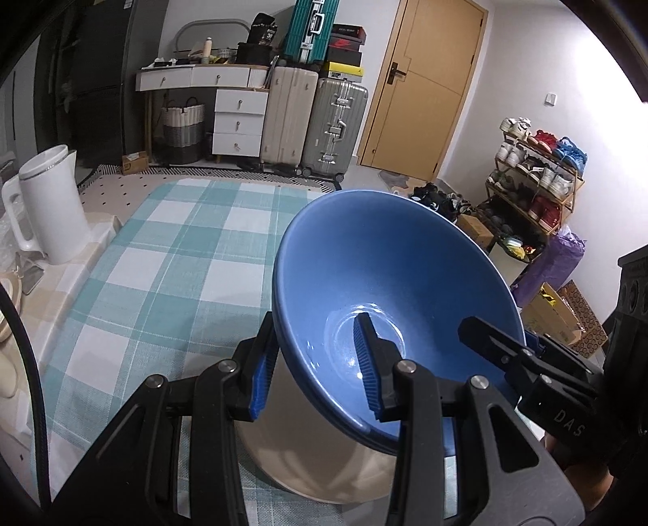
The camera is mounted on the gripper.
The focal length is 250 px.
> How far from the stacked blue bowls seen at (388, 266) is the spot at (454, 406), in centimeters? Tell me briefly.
About 15.0 cm.
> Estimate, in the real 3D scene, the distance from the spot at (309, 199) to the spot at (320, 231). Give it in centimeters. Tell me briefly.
approx 51.6 cm
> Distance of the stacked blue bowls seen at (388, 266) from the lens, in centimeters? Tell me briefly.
20.4 cm.
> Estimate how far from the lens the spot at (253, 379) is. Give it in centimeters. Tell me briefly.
Estimated at 7.3 cm.
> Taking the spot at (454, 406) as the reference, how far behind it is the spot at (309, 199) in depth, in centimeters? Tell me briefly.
60.4 cm behind.
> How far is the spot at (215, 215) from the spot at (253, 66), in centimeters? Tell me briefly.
Close to 164.5 cm.
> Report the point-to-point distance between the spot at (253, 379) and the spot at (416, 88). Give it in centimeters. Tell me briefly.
I'd say 297.1 cm.
